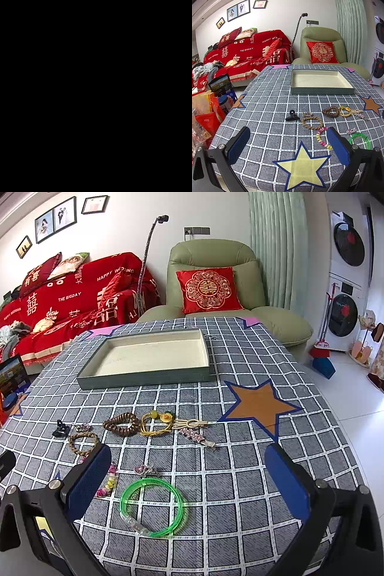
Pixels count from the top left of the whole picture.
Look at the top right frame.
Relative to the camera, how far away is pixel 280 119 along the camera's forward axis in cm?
26.9

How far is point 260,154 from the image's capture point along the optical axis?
17.9 centimetres

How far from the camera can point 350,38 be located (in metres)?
0.984

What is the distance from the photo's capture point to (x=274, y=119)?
0.896 feet

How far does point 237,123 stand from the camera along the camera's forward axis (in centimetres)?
25.9

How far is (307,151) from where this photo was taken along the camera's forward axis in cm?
18.2

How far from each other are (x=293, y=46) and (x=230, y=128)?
180.2 cm

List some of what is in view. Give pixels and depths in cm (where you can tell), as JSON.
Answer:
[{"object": "brown coil band", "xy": [330, 111]}, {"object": "braided rope bracelet", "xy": [312, 122]}, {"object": "pink brooch", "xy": [351, 130], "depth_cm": 20.0}, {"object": "red sofa", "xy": [245, 56], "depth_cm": 156.0}, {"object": "pastel bead bracelet", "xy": [322, 138]}, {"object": "green bangle", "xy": [360, 140]}]

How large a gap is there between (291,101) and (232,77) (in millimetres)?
1299

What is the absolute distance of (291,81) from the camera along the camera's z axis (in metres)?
0.398

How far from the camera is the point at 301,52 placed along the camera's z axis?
1.315 m

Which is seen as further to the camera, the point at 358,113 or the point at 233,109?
the point at 233,109

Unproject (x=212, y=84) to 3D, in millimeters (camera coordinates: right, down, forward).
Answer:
(-561, -97, 498)

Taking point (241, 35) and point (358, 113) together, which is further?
point (241, 35)

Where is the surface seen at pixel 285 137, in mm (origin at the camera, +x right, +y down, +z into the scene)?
(-6, 107, 218)

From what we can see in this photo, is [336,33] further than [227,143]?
Yes

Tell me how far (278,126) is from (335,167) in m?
0.190

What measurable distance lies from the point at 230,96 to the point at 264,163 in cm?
60.2
